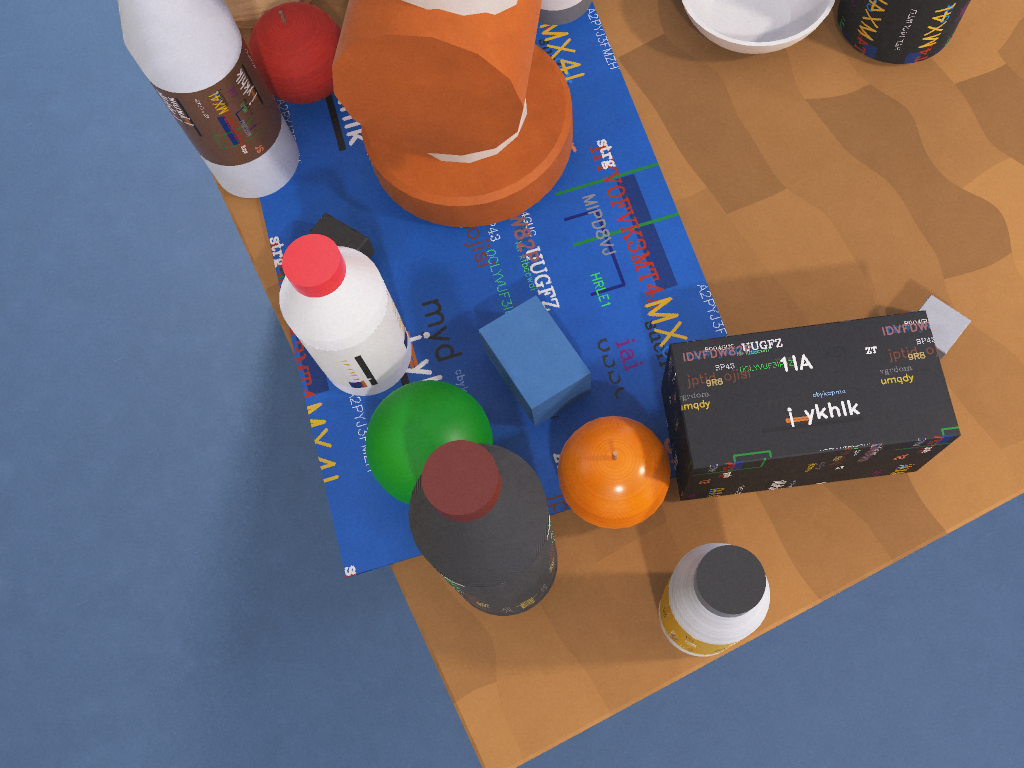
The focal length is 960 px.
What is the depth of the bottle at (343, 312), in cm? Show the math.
Physical size ~ 5.5 cm
Edges: (302, 343), (384, 283)
Size in pixels = sqrt((384 - 302)**2 + (343 - 283)**2) = 102 px
Distance = focal length * physical size / size in pixels = 960 * 5.5 / 102 = 51.8 cm
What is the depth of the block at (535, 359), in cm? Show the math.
Physical size ~ 6.6 cm
Edges: (505, 314), (567, 406)
Size in pixels = sqrt((567 - 505)**2 + (406 - 314)**2) = 111 px
Distance = focal length * physical size / size in pixels = 960 * 6.6 / 111 = 57.1 cm
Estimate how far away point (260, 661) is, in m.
1.232
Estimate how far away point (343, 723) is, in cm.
119.8
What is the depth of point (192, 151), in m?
1.507
